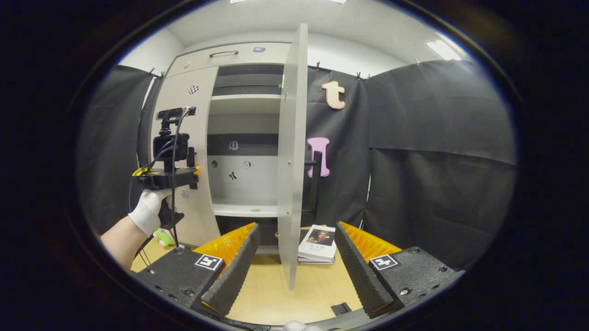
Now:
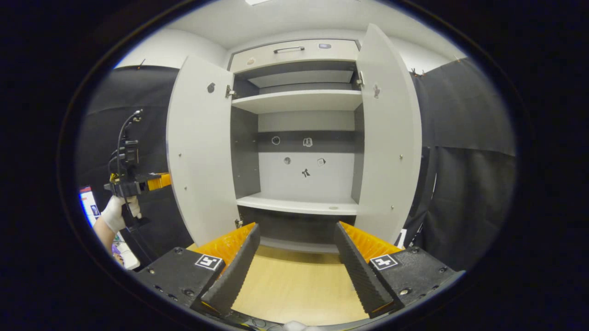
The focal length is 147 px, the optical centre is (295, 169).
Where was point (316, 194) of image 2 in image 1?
[244, 197]
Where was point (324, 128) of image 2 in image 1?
[249, 131]
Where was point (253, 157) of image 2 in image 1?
hidden
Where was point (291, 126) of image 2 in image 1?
[218, 129]
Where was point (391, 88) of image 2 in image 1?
[293, 91]
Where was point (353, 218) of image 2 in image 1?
[277, 219]
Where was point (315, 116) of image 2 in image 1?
[242, 119]
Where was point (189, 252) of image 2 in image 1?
on the gripper
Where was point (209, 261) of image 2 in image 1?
on the gripper
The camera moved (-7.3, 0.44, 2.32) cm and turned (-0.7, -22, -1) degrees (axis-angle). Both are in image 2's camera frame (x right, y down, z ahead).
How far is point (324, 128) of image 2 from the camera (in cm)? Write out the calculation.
In image 1: (249, 131)
Lens distortion: too large to triangulate
Estimated depth ~ 55.5 cm
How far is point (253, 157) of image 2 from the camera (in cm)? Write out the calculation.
In image 1: hidden, so can't triangulate
Estimated depth ~ 58.8 cm
